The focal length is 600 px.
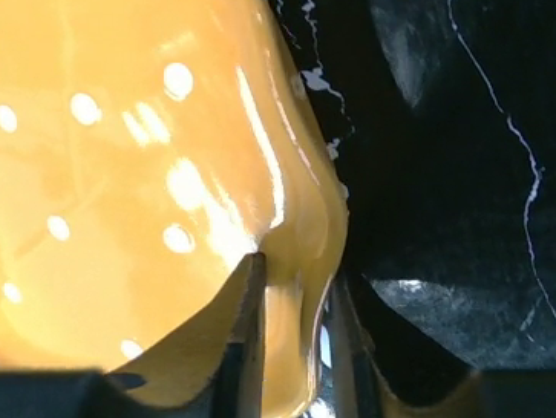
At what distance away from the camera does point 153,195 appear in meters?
0.160

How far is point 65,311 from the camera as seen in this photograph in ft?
0.667

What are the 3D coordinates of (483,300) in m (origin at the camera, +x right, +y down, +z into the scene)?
(0.048, 0.022, 0.140)

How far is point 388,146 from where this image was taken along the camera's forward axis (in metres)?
0.133

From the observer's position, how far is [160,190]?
0.158 metres

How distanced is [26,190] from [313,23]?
106 millimetres

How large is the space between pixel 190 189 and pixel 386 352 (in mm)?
81

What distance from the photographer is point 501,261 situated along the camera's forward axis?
0.438 ft

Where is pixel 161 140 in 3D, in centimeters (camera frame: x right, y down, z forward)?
(-2.9, -1.7, 15.0)

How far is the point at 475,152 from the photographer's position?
0.125 m

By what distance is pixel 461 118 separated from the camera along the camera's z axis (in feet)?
0.405

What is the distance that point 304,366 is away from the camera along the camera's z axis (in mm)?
154

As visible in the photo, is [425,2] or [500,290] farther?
[500,290]

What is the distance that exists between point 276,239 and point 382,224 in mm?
26

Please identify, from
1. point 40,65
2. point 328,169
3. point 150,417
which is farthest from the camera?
point 40,65

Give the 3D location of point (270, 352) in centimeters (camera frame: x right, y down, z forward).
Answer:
(-0.2, 3.7, 15.4)

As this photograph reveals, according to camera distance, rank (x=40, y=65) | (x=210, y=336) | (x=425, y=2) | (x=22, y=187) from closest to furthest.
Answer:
(x=210, y=336), (x=425, y=2), (x=40, y=65), (x=22, y=187)

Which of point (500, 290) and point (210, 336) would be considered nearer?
point (210, 336)

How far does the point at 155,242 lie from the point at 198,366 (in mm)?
90

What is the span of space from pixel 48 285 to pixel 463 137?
0.470 ft

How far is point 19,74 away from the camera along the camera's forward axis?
0.163 m

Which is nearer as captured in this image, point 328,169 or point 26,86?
point 328,169
